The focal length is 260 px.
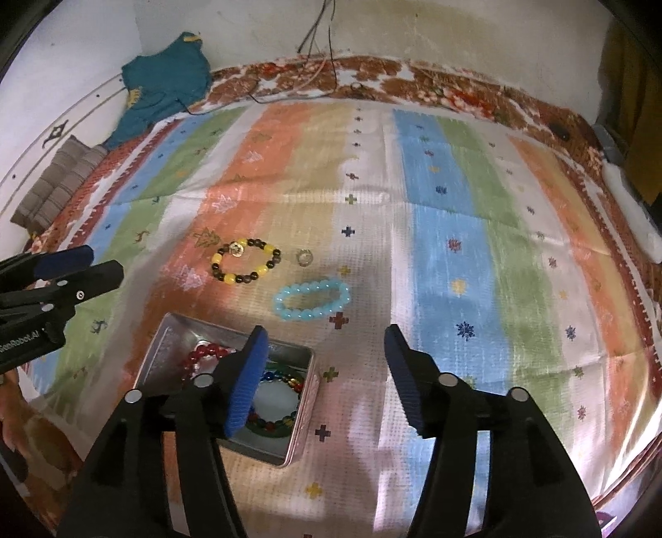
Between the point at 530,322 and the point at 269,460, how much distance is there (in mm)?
317

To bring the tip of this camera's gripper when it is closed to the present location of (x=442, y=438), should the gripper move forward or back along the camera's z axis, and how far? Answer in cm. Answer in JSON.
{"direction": "back", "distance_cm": 7.7}

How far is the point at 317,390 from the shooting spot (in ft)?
0.67

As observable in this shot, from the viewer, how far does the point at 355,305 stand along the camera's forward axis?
0.26 m

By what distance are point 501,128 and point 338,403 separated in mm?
796

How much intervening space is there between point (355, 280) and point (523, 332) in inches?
8.62

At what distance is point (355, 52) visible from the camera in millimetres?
680

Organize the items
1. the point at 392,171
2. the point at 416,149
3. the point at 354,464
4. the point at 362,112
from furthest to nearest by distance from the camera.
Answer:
the point at 362,112 → the point at 416,149 → the point at 392,171 → the point at 354,464

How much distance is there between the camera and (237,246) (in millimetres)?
313

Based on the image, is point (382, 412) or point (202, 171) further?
point (202, 171)

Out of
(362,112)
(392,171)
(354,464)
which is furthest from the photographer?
(362,112)

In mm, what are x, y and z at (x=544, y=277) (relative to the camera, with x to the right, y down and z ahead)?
(313, 10, 274)

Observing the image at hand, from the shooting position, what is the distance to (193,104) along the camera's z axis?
0.65 meters

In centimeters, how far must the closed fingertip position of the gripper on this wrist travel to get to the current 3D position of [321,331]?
12.6

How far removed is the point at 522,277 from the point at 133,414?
1.295 feet

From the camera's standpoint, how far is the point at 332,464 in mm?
169

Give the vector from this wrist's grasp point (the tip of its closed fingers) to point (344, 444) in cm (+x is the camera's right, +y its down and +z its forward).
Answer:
(1.1, 11.1, 5.0)

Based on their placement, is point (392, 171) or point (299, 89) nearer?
point (392, 171)

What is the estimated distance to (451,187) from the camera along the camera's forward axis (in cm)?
36.8

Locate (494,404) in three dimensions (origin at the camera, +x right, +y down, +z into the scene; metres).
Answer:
(0.054, 0.045, 0.063)

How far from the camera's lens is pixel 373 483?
0.503ft

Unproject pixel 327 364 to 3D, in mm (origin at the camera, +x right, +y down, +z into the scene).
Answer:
(-2, 90, 232)

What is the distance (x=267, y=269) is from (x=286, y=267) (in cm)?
2.2

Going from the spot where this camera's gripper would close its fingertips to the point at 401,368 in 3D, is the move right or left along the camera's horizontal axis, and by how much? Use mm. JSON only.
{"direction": "right", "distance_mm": 28}

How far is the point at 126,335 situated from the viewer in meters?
0.23

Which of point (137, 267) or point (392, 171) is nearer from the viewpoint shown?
point (137, 267)

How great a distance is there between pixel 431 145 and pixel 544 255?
303 mm
